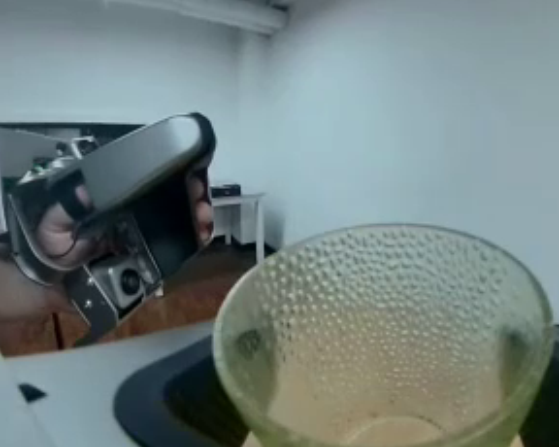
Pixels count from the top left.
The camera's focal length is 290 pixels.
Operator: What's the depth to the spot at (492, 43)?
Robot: 784 mm
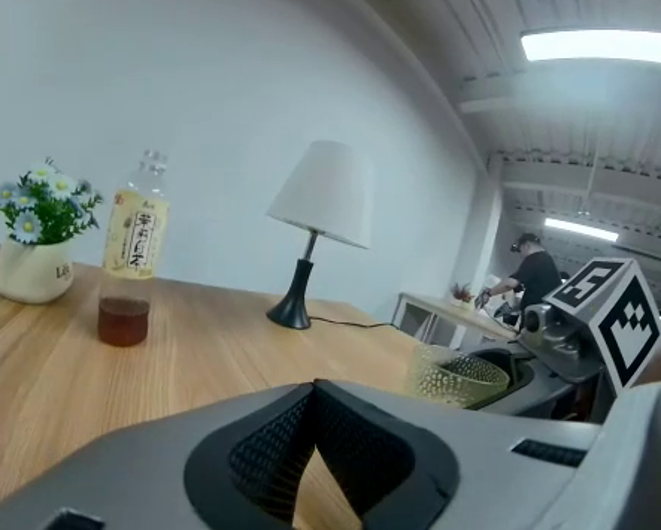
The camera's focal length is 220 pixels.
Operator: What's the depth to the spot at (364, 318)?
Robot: 602 mm
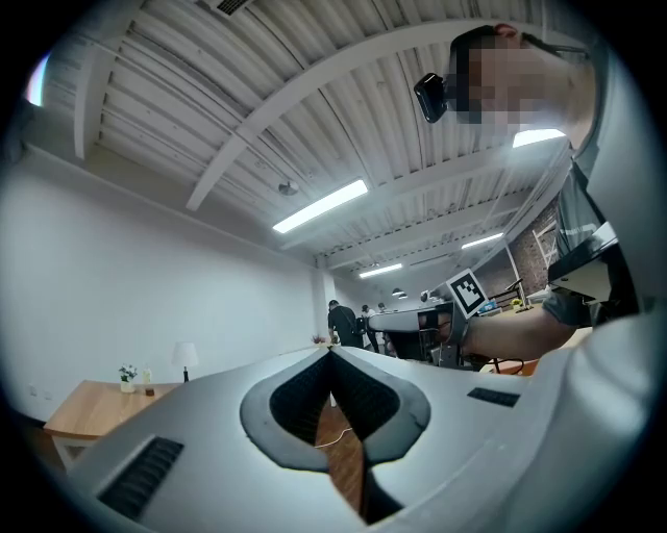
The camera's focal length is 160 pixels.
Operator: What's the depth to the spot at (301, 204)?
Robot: 1928 mm
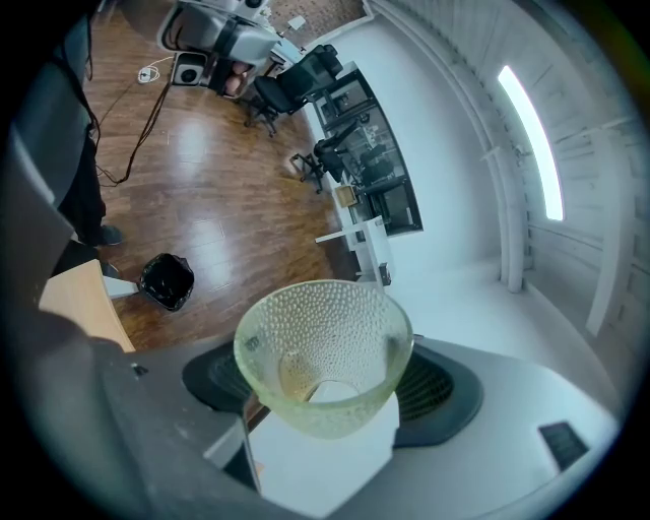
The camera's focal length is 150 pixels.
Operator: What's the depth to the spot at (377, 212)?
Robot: 2411 mm
